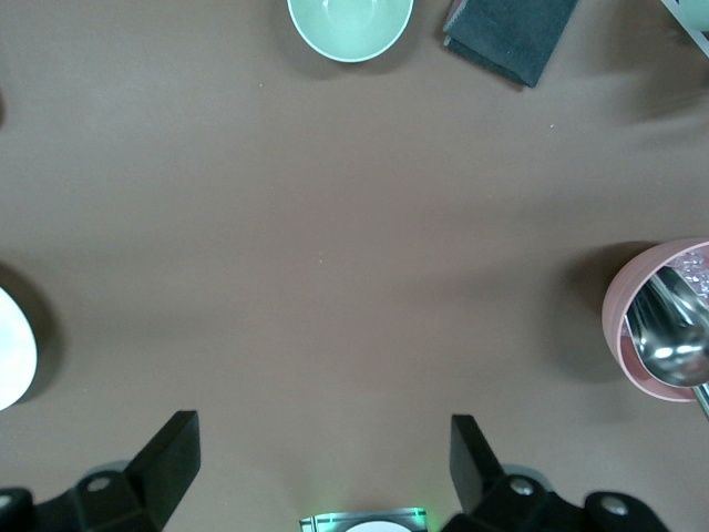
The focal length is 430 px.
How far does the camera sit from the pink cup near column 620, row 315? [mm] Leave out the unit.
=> 477
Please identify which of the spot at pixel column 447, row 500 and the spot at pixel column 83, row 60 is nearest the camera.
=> spot at pixel column 83, row 60
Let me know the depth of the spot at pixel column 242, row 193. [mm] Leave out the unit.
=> 512
